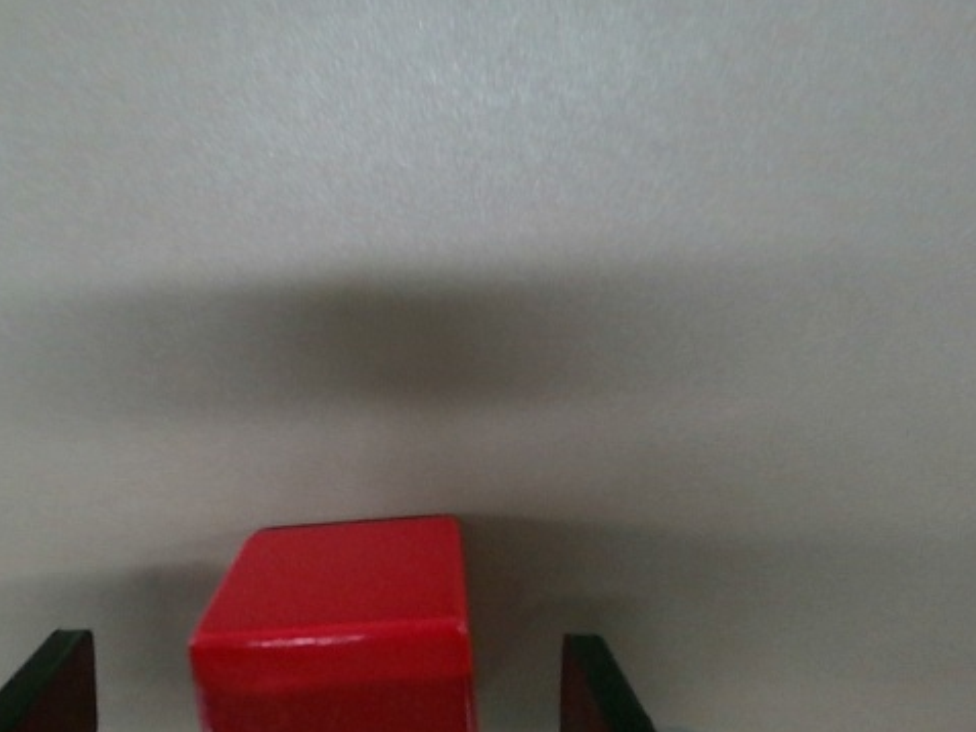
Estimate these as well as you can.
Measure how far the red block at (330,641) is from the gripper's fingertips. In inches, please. 1.2
